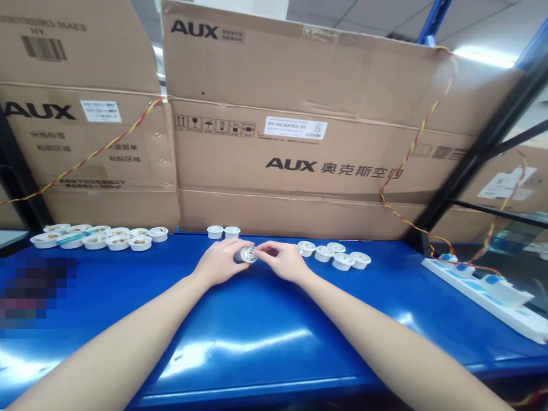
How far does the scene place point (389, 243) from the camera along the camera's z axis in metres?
0.69

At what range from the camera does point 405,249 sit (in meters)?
0.70

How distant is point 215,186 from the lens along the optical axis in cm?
48.7

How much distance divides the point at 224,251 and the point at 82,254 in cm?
36.5

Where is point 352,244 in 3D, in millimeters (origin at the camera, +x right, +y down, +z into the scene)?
(262, 178, 656)

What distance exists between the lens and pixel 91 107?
329 millimetres

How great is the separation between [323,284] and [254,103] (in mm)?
498

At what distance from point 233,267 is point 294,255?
125 millimetres

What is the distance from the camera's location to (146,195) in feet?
1.47

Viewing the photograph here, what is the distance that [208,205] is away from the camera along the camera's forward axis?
510mm

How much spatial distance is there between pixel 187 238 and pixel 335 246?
0.43 metres

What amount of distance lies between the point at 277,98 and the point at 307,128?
0.350 ft

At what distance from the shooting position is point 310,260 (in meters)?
0.55

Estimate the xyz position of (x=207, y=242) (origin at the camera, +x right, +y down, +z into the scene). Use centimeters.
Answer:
(-20.6, 14.9, 53.1)

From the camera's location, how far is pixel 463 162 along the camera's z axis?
0.58 metres

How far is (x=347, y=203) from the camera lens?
0.57 metres

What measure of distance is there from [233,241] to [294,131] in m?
0.36

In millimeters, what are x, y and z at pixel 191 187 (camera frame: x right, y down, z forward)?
(-232, -68, 484)
